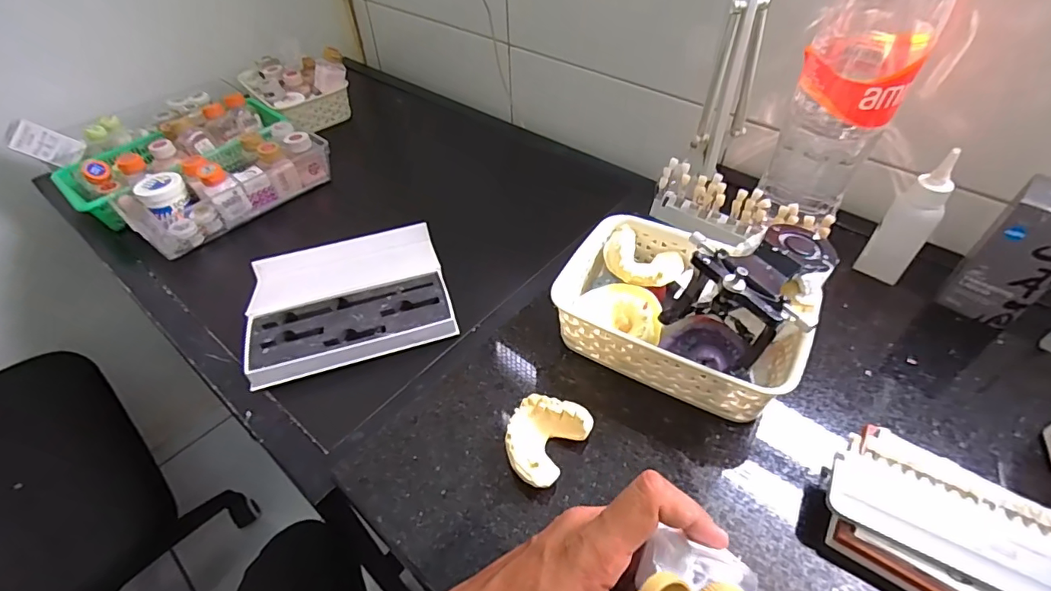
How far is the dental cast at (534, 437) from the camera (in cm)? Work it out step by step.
Edges: (577, 403), (521, 480)
Actual size ≈ 7.2 cm
Size in the image = √((577 - 521)² + (480 - 403)²) = 95 px
Focal length ≈ 500 px
Depth = focal length × actual size / size in the image = 500 × 7.2 / 95 = 37.9 cm
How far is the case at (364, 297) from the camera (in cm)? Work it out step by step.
Edges: (243, 336), (445, 280)
Actual size ≈ 24.4 cm
Size in the image = √((445 - 243)² + (336 - 280)²) = 210 px
Depth = focal length × actual size / size in the image = 500 × 24.4 / 210 = 58.1 cm
